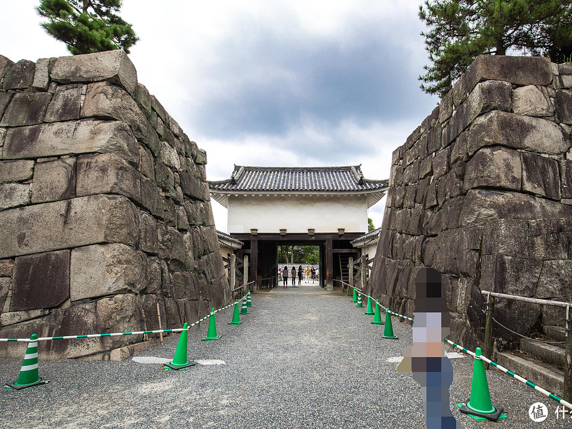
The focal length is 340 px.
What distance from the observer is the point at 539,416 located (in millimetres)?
2611

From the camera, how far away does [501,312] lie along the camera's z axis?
3.96 m

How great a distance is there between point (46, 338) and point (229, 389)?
2.33 meters

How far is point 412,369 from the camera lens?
1.48m

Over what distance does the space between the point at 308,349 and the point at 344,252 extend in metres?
13.9

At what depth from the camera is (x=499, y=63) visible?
5379 mm

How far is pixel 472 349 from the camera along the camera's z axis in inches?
170

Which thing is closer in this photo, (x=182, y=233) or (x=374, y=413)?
(x=374, y=413)

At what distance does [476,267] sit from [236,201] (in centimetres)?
1428

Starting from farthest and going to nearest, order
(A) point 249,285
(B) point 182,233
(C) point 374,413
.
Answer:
(A) point 249,285 > (B) point 182,233 > (C) point 374,413

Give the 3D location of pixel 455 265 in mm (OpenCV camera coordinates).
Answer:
(2656, 803, 5155)

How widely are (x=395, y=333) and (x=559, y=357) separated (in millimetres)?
3038

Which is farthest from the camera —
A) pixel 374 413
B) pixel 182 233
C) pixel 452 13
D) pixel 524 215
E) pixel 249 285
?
pixel 249 285

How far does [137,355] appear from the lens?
4.62 m

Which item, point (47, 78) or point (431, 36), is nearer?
point (47, 78)

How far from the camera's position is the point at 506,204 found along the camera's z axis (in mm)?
4678

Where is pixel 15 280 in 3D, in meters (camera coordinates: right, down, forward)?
(-3.65, 0.89, 4.71)

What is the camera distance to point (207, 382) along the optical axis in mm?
3665

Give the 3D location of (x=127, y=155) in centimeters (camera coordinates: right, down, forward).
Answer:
(-239, -90, 521)

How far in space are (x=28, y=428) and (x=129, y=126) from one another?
411 centimetres

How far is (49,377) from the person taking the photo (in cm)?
373

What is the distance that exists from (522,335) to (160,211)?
223 inches

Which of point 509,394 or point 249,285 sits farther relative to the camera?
point 249,285
